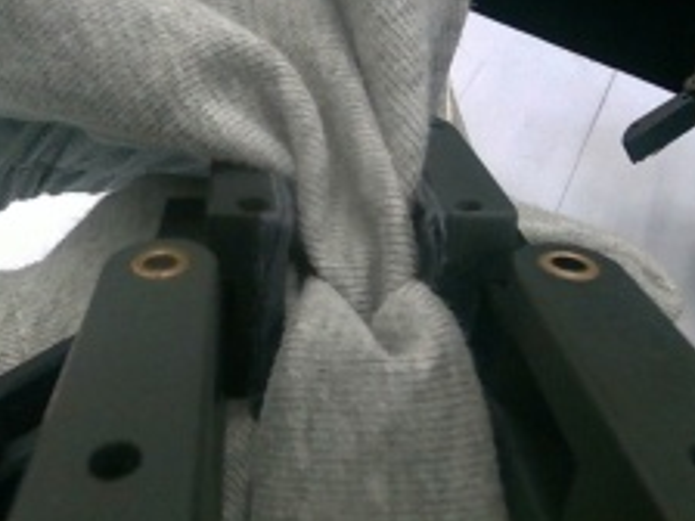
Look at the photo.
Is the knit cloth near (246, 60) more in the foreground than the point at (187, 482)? no
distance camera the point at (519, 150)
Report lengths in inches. roughly 19 inches
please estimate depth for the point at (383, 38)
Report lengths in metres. roughly 0.08 metres
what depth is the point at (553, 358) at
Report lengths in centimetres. roughly 7 centimetres
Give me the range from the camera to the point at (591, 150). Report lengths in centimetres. roughly 49 centimetres
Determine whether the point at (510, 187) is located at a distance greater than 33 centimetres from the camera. yes
